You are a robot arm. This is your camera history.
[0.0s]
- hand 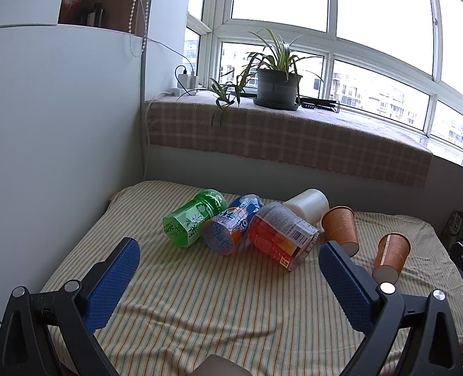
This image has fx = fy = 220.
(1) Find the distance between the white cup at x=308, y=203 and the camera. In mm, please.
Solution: 393
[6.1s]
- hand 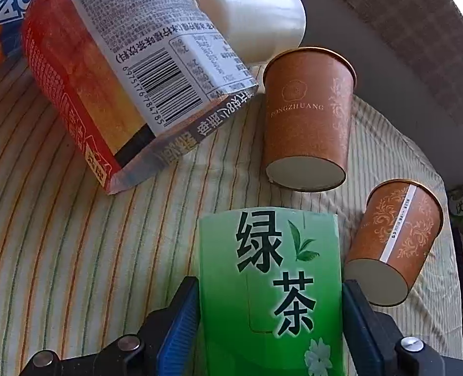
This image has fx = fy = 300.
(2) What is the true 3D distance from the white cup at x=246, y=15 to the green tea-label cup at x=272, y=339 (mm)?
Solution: 165
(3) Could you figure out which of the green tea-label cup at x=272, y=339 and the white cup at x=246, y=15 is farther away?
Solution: white cup
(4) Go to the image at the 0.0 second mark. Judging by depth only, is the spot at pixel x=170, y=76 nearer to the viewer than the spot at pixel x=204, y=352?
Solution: nope
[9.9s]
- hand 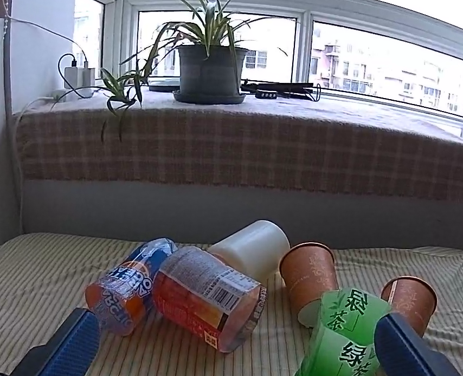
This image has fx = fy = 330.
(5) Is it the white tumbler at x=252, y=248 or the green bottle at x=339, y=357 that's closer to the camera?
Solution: green bottle
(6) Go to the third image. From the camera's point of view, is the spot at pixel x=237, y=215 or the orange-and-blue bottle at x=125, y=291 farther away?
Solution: spot at pixel x=237, y=215
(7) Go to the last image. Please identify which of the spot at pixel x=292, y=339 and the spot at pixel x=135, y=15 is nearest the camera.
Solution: spot at pixel x=292, y=339
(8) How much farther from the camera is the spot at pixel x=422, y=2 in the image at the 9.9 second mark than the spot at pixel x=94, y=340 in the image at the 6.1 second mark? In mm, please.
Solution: 1048
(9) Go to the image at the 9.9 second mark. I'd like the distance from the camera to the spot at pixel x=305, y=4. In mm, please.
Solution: 1136
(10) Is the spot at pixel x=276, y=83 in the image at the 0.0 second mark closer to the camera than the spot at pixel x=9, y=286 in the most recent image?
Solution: nope
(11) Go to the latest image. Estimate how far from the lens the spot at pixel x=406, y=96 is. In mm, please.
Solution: 1314
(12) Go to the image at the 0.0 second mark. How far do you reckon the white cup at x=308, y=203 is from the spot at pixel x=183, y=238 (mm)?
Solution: 233
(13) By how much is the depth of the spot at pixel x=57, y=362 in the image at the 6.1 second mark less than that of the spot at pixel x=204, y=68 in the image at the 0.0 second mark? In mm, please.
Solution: 1057
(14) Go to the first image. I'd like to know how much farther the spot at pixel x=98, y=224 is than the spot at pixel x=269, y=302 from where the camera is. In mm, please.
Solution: 102
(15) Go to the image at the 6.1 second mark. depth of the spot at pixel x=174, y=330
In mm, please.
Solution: 86
